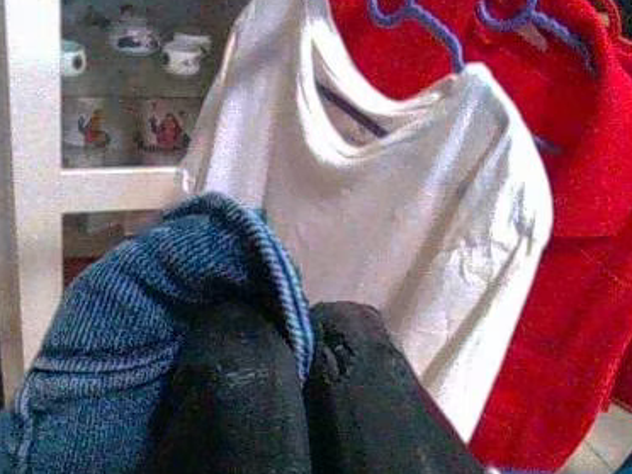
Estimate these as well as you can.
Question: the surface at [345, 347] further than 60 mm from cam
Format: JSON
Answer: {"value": true}

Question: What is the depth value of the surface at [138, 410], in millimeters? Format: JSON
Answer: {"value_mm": 87}

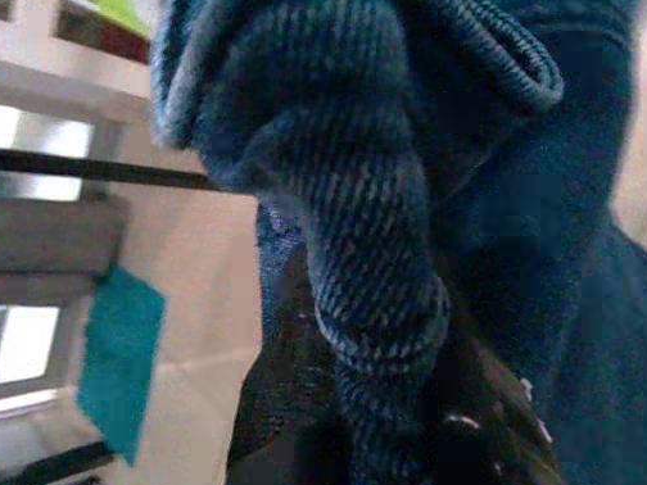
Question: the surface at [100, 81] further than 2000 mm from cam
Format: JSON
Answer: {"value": false}

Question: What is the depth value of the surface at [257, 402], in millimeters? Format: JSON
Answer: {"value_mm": 63}

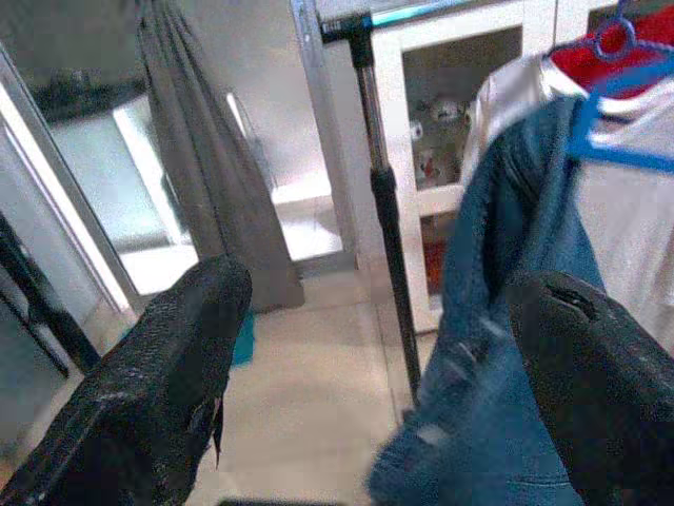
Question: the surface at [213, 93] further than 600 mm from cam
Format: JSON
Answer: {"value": true}

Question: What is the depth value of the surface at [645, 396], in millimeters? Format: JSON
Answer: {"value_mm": 62}

